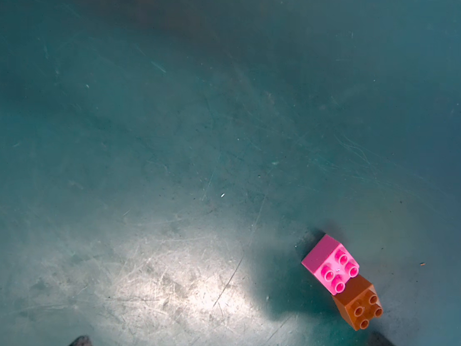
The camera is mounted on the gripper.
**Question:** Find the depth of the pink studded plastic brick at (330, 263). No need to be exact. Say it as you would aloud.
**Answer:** Twenty-two centimetres

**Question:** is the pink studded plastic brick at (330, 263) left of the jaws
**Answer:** No

